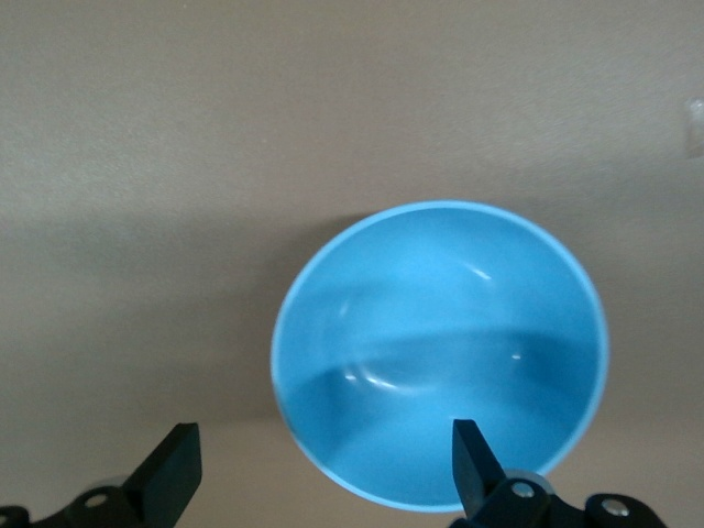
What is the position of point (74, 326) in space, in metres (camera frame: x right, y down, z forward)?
(-0.149, 0.030, 0.224)

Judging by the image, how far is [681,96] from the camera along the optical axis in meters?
0.20

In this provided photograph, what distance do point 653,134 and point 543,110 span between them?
0.177ft

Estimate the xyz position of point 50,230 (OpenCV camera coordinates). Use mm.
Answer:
(-155, -19, 214)

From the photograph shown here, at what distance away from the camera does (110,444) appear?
23.7cm

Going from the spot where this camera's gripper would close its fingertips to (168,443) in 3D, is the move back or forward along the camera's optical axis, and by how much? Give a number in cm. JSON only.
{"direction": "back", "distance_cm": 3.2}

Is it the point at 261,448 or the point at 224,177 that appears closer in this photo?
the point at 224,177

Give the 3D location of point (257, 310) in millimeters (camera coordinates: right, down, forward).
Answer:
(-50, 22, 221)

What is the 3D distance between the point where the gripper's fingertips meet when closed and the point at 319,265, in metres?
0.06

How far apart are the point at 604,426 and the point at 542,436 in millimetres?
67

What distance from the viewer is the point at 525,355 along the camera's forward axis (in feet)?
0.69

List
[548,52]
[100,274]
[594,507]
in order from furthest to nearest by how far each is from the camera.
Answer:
[100,274], [548,52], [594,507]

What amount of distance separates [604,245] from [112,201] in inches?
9.68

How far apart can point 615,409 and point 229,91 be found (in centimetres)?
25.8

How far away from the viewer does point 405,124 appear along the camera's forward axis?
7.93 inches

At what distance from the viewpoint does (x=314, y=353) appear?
199 mm

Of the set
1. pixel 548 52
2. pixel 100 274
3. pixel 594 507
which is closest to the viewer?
pixel 594 507

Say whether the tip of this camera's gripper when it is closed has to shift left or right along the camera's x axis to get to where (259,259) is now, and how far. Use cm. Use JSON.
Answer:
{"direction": "left", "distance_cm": 3.8}

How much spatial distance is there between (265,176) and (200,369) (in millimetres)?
108

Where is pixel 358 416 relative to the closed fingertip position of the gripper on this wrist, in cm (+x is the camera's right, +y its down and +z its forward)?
(1.2, 1.0, 4.4)

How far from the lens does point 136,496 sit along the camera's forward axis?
111 millimetres

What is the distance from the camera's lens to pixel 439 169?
0.674ft

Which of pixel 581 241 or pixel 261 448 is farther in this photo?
pixel 261 448

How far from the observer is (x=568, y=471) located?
236mm

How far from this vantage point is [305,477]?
0.24 meters

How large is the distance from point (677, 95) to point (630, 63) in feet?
0.09
